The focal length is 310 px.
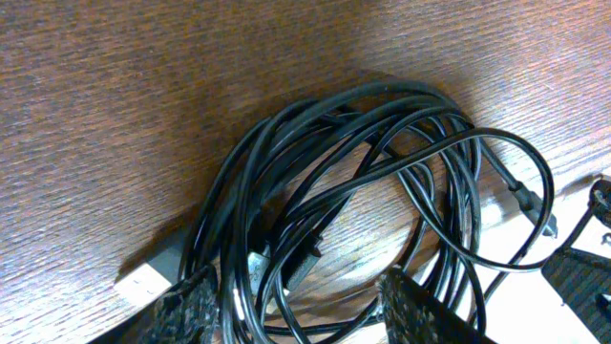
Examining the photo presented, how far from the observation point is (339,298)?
135mm

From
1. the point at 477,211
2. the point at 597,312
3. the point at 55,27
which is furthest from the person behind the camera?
the point at 477,211

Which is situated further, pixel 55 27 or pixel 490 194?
pixel 490 194

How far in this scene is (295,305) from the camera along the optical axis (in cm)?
12.7

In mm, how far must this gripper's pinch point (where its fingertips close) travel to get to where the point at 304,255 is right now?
16

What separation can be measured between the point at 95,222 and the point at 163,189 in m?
0.021

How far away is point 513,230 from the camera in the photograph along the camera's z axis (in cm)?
16.8

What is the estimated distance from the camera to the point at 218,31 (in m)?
0.088

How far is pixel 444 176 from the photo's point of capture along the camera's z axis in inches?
5.38

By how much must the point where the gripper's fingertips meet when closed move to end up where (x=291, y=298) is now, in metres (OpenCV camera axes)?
(-0.005, 0.017, 0.030)

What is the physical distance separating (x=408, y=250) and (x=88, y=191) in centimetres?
12.5

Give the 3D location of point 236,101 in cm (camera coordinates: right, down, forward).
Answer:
(-2.1, -2.2, 9.5)

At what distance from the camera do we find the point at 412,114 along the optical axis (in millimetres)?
111

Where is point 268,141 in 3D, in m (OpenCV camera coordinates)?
(-0.012, -0.010, 0.097)

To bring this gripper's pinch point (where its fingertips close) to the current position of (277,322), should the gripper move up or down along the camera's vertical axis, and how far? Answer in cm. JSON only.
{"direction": "down", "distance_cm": 2.7}

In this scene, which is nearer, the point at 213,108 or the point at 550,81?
the point at 213,108

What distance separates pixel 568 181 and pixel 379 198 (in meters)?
0.127

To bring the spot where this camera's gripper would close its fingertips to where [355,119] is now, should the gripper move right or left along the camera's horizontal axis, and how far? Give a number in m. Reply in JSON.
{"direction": "right", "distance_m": 0.018}

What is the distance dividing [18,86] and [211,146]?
0.048 m

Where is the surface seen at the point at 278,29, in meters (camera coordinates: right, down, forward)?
(-0.008, -0.043, 0.093)

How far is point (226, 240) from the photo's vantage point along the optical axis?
0.097 metres

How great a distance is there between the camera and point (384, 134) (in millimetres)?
110

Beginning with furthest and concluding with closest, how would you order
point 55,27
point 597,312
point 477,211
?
point 477,211 > point 597,312 > point 55,27

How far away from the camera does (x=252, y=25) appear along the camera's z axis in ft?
0.297

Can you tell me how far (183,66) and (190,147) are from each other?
2.3cm

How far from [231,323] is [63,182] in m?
0.067

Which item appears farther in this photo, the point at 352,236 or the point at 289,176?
the point at 352,236
